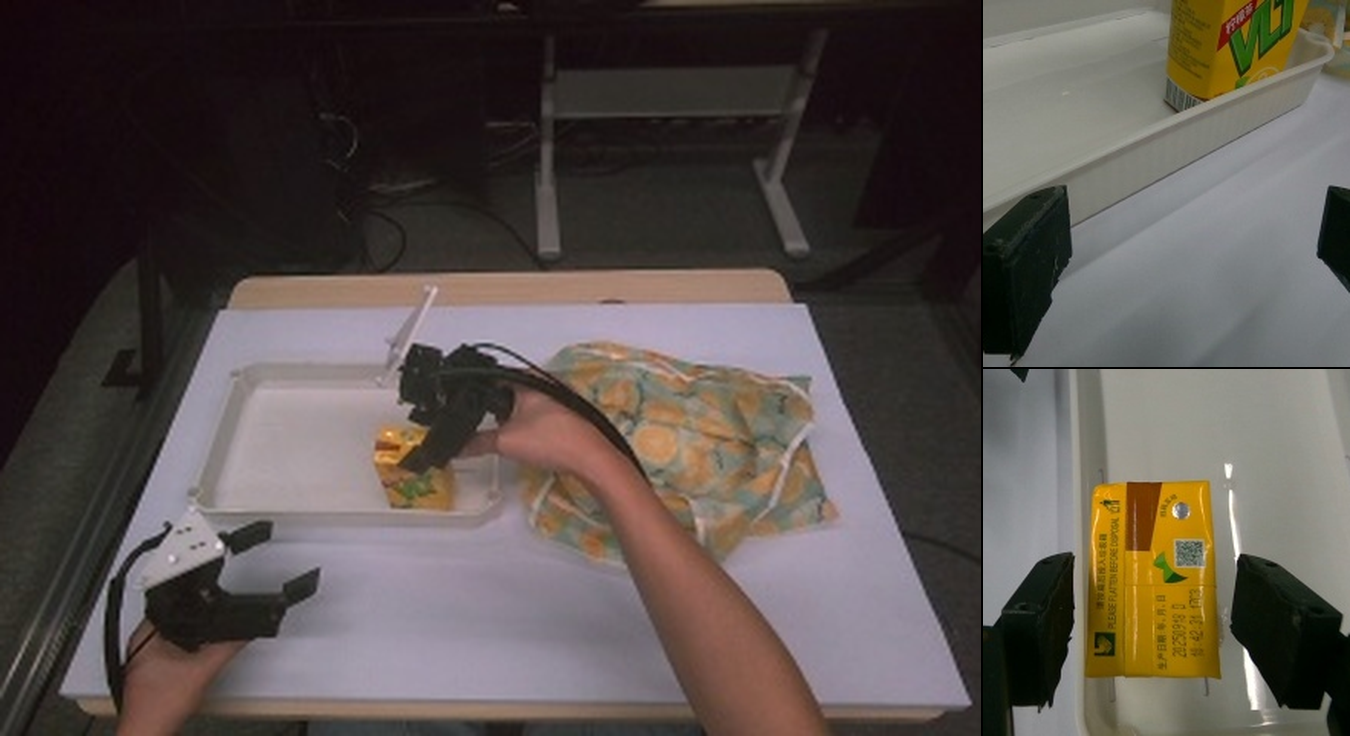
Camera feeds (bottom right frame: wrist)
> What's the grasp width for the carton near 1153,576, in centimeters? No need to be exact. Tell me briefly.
The width across the carton near 1153,576 works out to 4 centimeters.
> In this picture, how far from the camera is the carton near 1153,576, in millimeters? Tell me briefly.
Along the camera's viewing axis, the carton near 1153,576 is 106 millimeters out.
